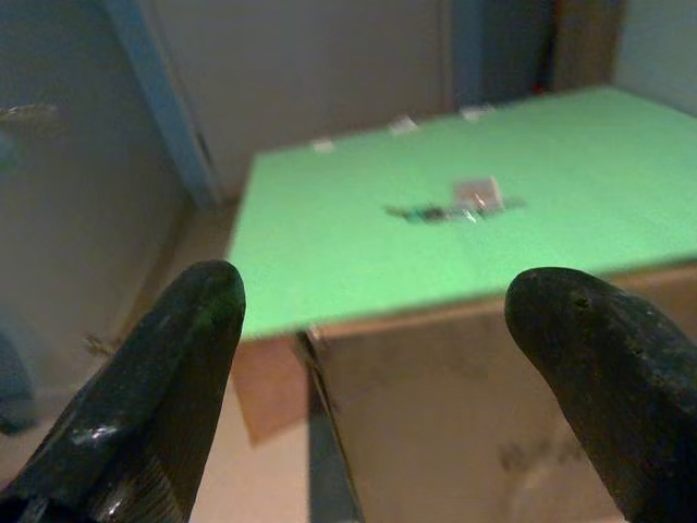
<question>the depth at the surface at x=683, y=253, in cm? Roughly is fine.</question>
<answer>38 centimetres.</answer>
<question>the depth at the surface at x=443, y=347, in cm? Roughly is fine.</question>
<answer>39 centimetres.</answer>
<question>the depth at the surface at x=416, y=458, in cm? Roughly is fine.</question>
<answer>50 centimetres.</answer>
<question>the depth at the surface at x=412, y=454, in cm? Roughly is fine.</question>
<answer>50 centimetres.</answer>
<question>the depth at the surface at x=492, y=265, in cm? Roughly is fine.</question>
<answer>41 centimetres.</answer>
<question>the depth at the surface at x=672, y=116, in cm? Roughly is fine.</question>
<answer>61 centimetres.</answer>
